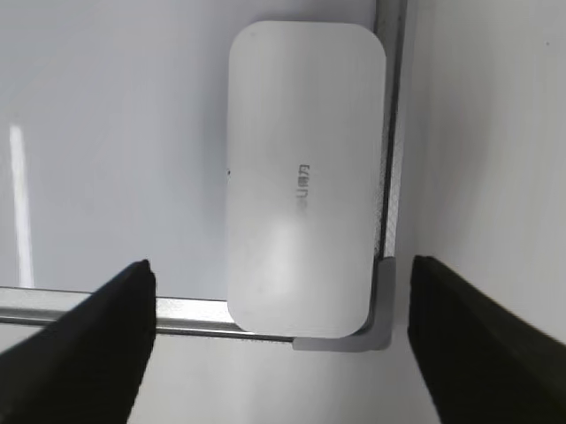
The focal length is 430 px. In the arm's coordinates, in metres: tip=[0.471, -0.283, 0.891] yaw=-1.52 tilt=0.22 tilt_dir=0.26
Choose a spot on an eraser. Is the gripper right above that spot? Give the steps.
Eraser: at (304, 177)
Spot straight below the gripper: (284, 225)
Gap right in the picture ≈ 0.008 m
Gap up in the picture ≈ 0.021 m
Picture right, in the arm's axes = (cos(yaw), sin(yaw)) = (cos(-1.52), sin(-1.52)) = (0.051, -0.999)
Picture up, in the arm's axes = (-sin(yaw), cos(yaw)) = (0.999, 0.051)
Move = gap right × picture right + gap up × picture up = 0.008 × (0.051, -0.999) + 0.021 × (0.999, 0.051) = (0.021, -0.007) m
Target = tip + move = (0.471, -0.283) + (0.021, -0.007) = (0.492, -0.290) m
Length of the move = √(0.021² + (-0.007)²) = 0.022 m
Lined up (within 0.02 m)? 0.022 ≥ 0.02, so no
